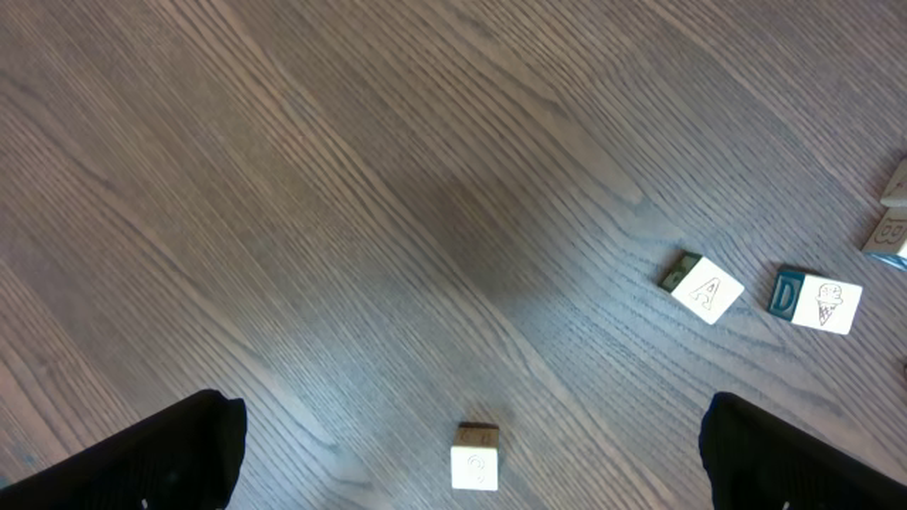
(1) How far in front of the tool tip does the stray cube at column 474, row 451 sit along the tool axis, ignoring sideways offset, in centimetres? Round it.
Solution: 14 centimetres.
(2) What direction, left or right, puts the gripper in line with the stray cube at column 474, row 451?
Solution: Right.
